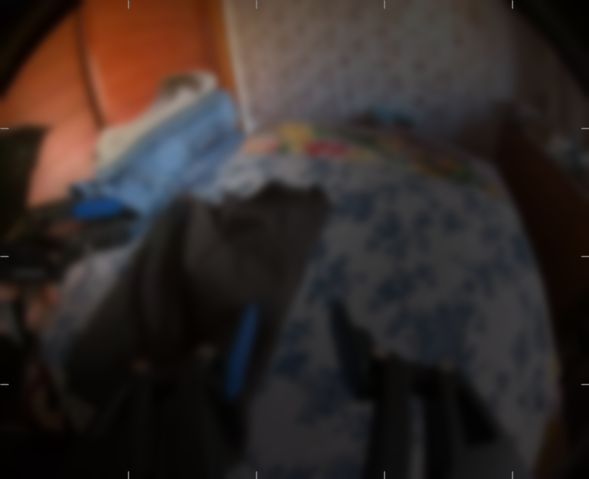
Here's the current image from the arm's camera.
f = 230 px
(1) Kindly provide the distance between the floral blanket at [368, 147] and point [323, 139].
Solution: About 9.4 in.
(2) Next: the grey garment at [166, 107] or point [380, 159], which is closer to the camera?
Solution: The grey garment at [166, 107].
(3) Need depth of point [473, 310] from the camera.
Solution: About 5.7 in.
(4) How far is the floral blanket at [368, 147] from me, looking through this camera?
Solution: About 38.9 in.
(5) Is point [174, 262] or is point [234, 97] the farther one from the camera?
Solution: Point [234, 97].
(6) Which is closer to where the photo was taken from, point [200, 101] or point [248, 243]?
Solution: Point [248, 243].
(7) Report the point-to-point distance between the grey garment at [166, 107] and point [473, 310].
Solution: About 16.7 in.
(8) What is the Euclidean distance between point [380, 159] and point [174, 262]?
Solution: About 38.1 in.
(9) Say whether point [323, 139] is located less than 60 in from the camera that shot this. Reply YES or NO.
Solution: YES.
